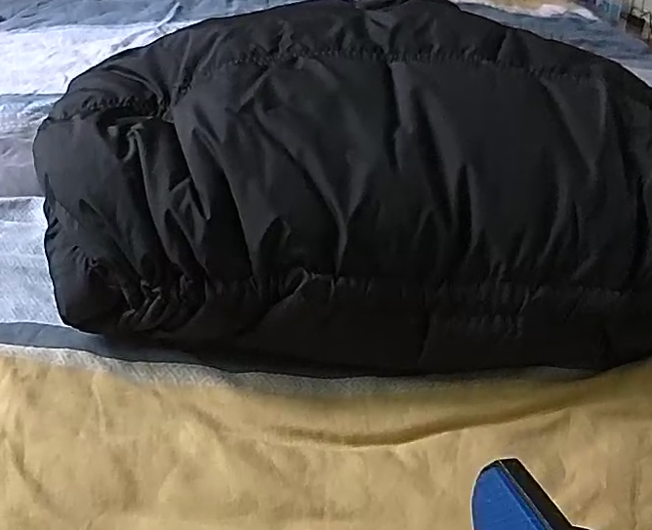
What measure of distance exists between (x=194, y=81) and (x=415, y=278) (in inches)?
7.98

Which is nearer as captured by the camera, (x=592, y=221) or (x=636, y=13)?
(x=592, y=221)

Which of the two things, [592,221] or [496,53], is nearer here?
[592,221]

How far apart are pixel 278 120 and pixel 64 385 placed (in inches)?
7.92

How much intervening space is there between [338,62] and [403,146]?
0.085 metres

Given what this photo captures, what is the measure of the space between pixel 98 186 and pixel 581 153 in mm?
296

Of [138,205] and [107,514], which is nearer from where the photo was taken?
[107,514]

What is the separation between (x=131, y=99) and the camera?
402mm

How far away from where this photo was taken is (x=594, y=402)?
37.0 centimetres

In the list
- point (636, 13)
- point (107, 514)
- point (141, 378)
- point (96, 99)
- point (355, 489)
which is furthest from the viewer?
point (636, 13)

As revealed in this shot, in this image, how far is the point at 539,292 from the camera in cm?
34.1

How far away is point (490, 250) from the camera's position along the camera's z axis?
0.334 m

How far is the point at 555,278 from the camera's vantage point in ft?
1.116

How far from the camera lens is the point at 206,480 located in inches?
11.76

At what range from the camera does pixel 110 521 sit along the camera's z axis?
27.0 centimetres

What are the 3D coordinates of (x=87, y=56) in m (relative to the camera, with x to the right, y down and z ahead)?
(-0.340, -0.313, 0.797)

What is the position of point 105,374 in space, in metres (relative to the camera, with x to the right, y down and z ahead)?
(-0.131, 0.066, 0.340)

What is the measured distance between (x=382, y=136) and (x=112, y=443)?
23.0 cm

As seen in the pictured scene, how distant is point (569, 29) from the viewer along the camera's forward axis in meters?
1.231

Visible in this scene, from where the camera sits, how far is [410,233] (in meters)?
0.324

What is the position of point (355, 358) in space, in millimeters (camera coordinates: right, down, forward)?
(18, 55, 357)

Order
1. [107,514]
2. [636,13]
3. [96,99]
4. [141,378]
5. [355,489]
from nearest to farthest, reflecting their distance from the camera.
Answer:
[107,514], [355,489], [141,378], [96,99], [636,13]

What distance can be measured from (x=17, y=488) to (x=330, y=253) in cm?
21.0
